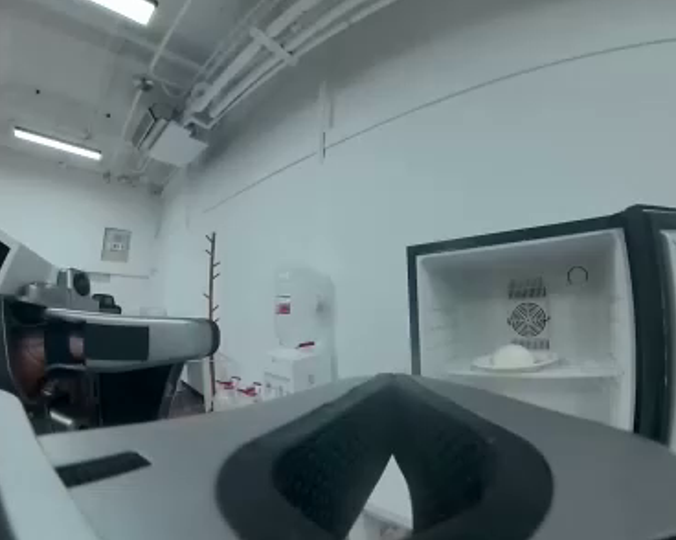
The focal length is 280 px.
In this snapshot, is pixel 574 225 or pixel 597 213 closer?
pixel 574 225

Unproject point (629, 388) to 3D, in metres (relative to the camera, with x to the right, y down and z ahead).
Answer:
(0.426, 0.202, 0.270)

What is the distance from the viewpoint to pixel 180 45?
73.82 inches

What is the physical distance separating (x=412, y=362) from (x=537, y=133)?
1.079m

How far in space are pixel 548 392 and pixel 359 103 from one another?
5.847 ft

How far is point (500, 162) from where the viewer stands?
39.31 inches

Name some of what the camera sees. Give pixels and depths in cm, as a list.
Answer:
- plate [546, 362]: 41.5 cm

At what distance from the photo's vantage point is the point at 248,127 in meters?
2.574

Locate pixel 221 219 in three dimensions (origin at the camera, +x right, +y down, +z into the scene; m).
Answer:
(-1.171, -0.480, 2.730)

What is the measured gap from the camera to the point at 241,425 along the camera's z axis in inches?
2.97

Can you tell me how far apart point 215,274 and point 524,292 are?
2650 millimetres

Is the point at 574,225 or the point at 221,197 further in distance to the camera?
the point at 221,197

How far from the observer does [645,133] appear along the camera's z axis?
57.3 cm

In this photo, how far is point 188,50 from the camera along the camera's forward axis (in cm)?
193.9

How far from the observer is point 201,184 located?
326.8 centimetres

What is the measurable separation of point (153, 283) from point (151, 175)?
64.34 inches

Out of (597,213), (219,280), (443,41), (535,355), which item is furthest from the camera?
(219,280)

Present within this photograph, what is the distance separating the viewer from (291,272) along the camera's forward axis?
1.551 metres
